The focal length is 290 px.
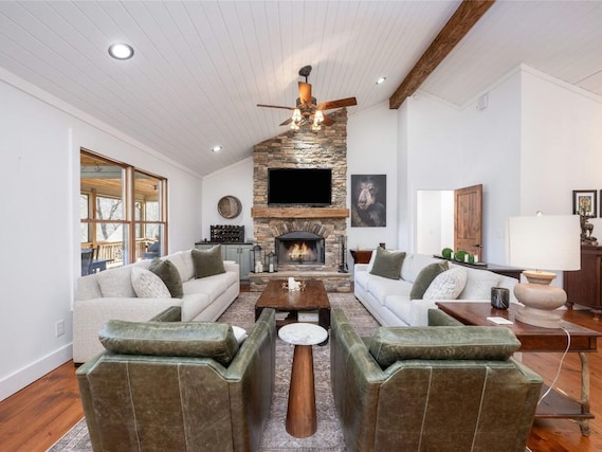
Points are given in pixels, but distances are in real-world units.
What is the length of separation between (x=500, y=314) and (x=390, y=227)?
431 cm

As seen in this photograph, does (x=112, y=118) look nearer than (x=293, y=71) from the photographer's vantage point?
Yes

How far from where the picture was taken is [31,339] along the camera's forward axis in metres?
2.20

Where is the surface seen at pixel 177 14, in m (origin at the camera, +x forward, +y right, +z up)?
(2.05, -0.90, 1.53)

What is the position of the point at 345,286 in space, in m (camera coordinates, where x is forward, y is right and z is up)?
(5.28, 0.81, -1.11)

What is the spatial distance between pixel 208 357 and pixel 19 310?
6.44ft

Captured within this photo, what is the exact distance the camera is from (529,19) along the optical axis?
3.44 metres

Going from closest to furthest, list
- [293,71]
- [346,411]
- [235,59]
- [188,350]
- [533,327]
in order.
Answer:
[188,350]
[346,411]
[533,327]
[235,59]
[293,71]

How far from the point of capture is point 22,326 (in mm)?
2133

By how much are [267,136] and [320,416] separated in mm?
4755

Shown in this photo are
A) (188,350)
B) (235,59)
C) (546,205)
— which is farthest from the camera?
(546,205)

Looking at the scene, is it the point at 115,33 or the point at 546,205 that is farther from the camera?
the point at 546,205

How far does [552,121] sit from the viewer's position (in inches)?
167

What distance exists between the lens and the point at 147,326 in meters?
1.24

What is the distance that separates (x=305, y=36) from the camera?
2.92 m

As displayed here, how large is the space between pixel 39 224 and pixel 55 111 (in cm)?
99

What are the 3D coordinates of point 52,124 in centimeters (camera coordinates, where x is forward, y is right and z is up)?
(241, -213, 87)

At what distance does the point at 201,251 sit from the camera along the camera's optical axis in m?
4.20

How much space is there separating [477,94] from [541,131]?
1434mm

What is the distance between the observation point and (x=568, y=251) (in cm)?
168

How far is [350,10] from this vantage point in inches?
110

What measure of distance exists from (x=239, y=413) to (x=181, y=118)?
3.44m
